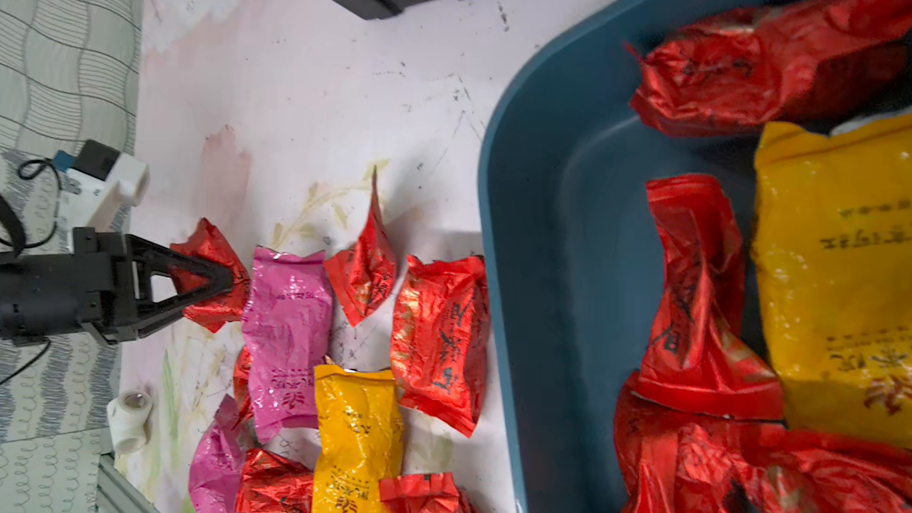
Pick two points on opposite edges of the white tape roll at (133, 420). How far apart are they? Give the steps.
Real size ≈ 6.9 cm
Edges: (126, 392), (136, 450)
Apparent size = √((136 - 126)² + (450 - 392)²) = 59 px
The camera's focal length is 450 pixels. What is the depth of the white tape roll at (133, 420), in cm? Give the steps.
Depth = focal length · real size / apparent size = 450 · 6.9 / 59 = 52.6 cm
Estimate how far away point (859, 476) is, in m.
0.144
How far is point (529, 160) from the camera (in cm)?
21.7
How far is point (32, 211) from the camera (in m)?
0.586
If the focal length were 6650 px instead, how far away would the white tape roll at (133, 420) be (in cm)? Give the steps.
Depth = focal length · real size / apparent size = 6650 · 6.9 / 59 = 777.7 cm
